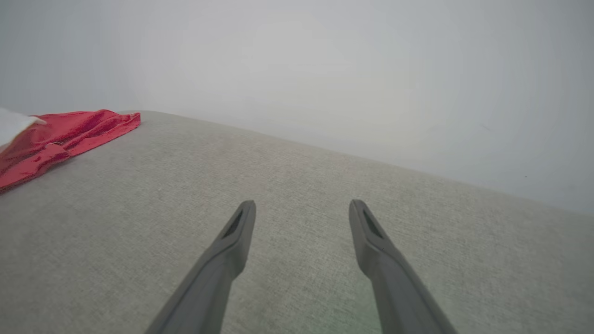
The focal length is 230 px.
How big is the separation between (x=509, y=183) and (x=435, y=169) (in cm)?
11.3

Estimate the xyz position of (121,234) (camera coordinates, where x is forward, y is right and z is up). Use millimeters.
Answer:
(187, -143, -57)

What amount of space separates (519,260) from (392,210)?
95 millimetres

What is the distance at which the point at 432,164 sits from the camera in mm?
423

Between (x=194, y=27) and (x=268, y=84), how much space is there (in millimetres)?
214

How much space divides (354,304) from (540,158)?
0.408 metres

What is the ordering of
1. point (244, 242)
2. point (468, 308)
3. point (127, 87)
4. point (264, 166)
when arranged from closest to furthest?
1. point (244, 242)
2. point (468, 308)
3. point (264, 166)
4. point (127, 87)

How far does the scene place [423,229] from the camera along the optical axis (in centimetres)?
18.9

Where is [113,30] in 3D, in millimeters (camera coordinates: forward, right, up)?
(626, -510, 377)

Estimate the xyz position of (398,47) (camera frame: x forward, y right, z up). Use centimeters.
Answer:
(35.8, 16.1, 18.4)

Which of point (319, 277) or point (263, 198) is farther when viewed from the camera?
point (263, 198)

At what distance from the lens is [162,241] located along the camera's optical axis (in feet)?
0.592

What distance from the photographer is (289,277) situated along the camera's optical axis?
15.4 centimetres

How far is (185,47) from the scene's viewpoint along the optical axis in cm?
54.4

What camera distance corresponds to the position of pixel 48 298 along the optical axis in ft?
0.475

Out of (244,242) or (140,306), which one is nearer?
(244,242)

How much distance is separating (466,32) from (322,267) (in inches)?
14.52

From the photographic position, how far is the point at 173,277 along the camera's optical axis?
156mm

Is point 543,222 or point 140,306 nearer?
point 140,306

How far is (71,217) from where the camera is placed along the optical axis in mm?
205

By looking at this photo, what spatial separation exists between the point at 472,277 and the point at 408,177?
0.395 feet

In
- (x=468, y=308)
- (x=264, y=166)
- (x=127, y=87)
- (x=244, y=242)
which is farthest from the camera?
(x=127, y=87)

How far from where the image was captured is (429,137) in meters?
0.403
